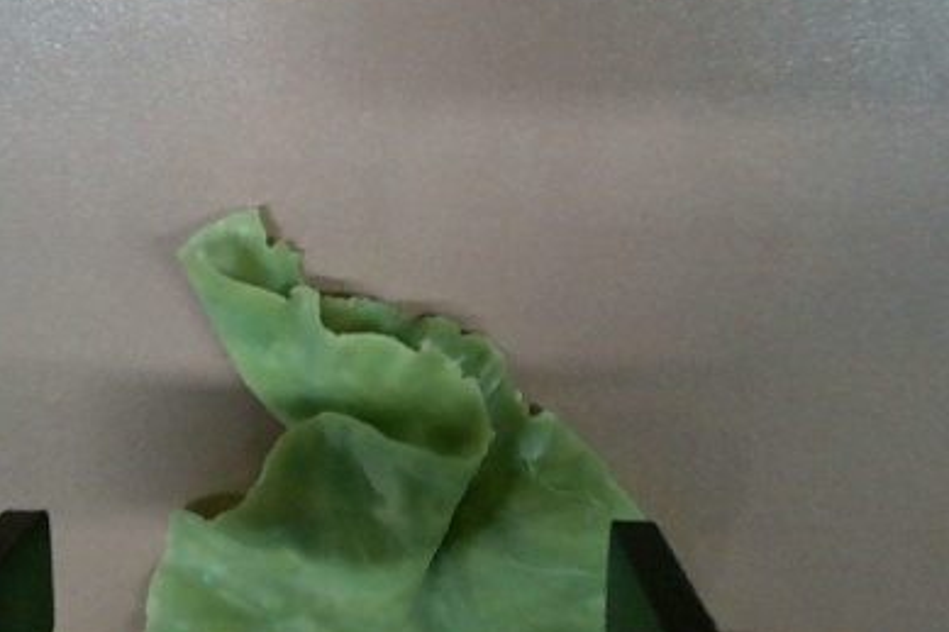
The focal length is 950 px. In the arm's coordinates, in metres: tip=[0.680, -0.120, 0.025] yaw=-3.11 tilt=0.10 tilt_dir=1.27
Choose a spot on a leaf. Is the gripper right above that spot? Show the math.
Leaf: pixel (391, 618)
Going straight down, the gripper lands at: (337, 527)
Offset right in the picture ≈ 0.009 m
Offset up in the picture ≈ -0.023 m
Picture right, in the arm's axes = (cos(yaw), sin(yaw)) = (cos(-3.11), sin(-3.11)) = (-1.000, -0.032)
Picture up, in the arm's axes = (-sin(yaw), cos(yaw)) = (0.032, -1.000)
Move = offset right × picture right + offset up × picture up = 0.009 × (-1.000, -0.032) + (-0.023) × (0.032, -1.000) = (-0.010, 0.023) m
Target = tip + move = (0.680, -0.120) + (-0.010, 0.023) = (0.670, -0.097) m
Distance to move = √((-0.010)² + 0.023²) = 0.025 m
Lined up (within 0.02 m)? 0.025 ≥ 0.02, so no
